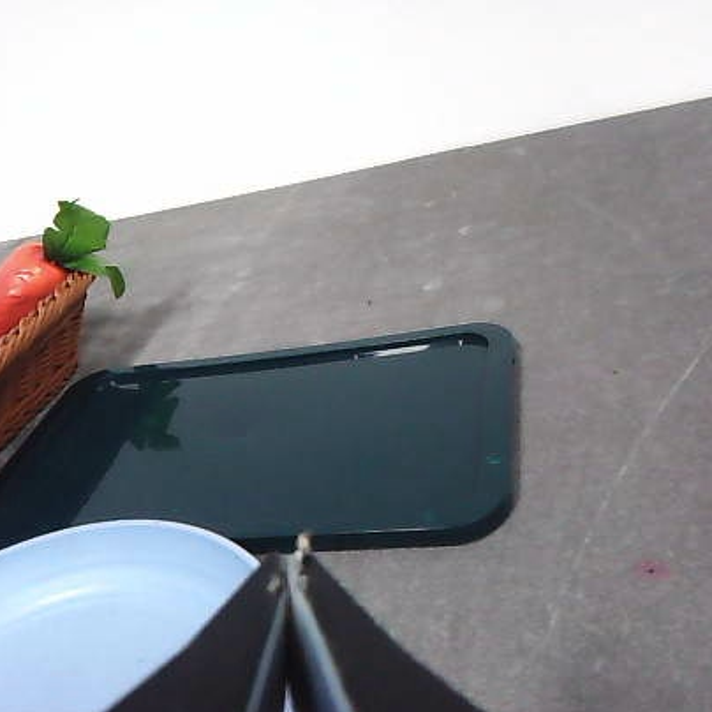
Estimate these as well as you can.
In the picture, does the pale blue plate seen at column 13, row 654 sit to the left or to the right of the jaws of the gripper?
Left.
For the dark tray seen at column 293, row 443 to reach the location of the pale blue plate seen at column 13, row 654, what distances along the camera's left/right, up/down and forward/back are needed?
10.8 centimetres left, 7.9 centimetres down and 7.4 centimetres back.
